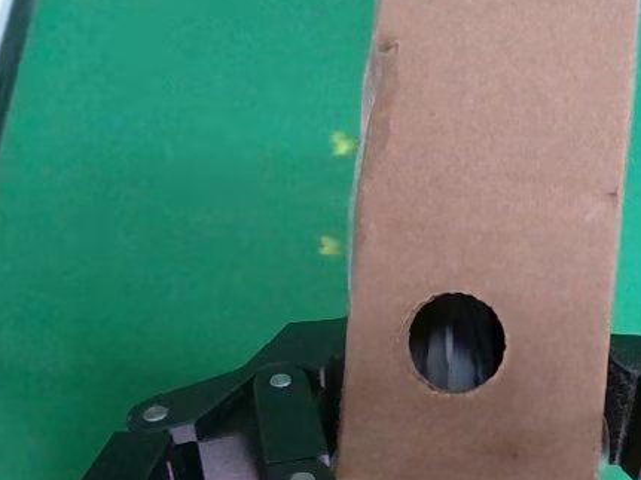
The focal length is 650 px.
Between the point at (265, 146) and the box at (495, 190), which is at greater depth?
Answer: The point at (265, 146) sits farther back.
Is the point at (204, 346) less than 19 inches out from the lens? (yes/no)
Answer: yes
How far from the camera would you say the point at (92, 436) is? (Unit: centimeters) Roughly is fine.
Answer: The depth is 34 centimeters.
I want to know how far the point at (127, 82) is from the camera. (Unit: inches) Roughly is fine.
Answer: About 14 inches from the camera.
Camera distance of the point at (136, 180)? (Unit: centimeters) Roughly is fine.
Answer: The camera is 35 centimeters from the point at (136, 180).
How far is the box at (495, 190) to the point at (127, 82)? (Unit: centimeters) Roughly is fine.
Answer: Approximately 28 centimeters.
